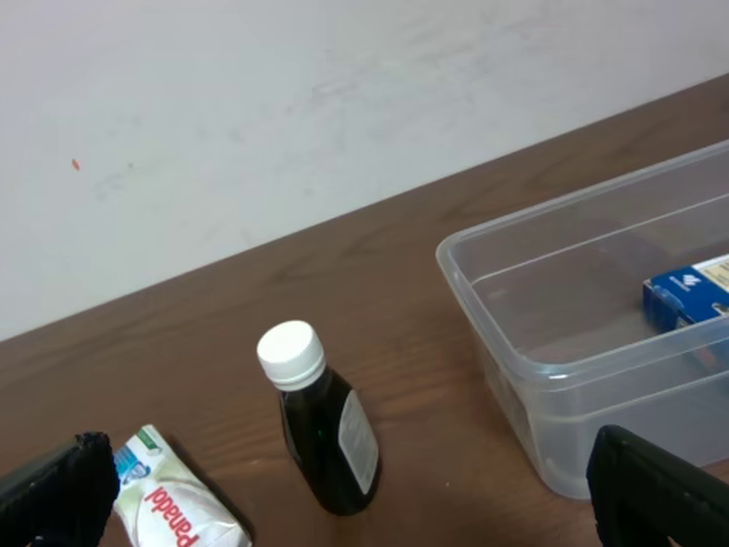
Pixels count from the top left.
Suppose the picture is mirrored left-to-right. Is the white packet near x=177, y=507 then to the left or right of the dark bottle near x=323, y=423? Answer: right
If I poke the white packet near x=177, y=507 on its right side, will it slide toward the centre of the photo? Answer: no
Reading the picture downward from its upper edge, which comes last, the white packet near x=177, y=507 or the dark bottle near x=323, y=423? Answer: the white packet
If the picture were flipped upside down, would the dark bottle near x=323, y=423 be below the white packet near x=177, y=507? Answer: yes
